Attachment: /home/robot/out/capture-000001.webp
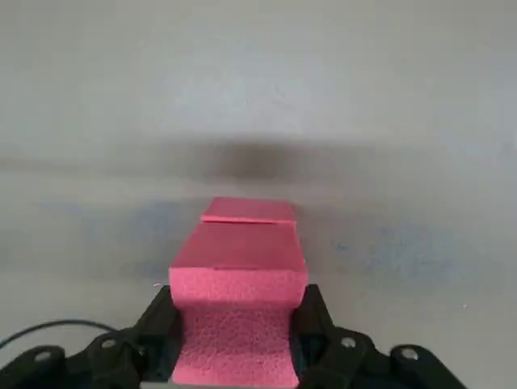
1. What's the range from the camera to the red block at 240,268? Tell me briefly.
That's 116 mm.
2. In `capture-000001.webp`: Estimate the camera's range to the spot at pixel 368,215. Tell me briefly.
The spot at pixel 368,215 sits about 261 mm away.
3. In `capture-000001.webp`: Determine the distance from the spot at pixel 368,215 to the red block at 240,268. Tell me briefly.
roughly 175 mm
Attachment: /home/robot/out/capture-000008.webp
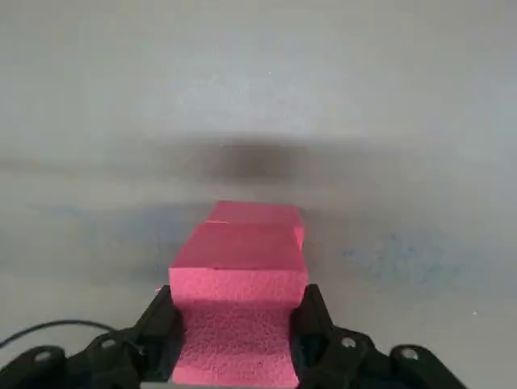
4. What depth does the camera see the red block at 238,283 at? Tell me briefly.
The camera is 116 mm from the red block at 238,283.
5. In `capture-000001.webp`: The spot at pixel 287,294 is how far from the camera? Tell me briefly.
I'd estimate 117 mm.
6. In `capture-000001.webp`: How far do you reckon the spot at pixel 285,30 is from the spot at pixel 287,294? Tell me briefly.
Estimated: 197 mm.
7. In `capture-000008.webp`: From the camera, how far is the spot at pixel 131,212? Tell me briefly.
Roughly 250 mm from the viewpoint.
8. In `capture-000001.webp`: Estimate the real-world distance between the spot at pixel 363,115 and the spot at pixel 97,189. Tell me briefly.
That's roughly 221 mm.
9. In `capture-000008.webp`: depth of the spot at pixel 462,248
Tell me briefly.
Roughly 258 mm.
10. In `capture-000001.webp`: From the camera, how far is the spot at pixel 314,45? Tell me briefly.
Depth: 234 mm.
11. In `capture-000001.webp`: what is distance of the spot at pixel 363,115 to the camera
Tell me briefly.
Around 245 mm.
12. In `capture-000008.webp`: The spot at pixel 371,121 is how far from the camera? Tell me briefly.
237 mm from the camera.
